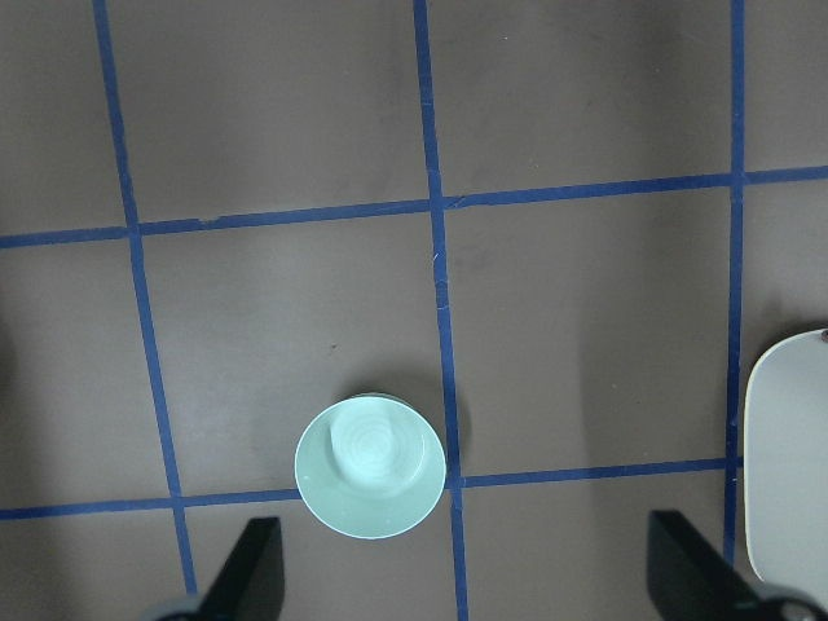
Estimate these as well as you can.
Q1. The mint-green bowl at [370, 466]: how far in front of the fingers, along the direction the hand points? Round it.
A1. 0.34 m.

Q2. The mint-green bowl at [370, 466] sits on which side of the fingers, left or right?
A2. Left.

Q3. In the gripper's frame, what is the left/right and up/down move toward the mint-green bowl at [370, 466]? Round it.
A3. 0.05 m to the left, then 0.11 m down.

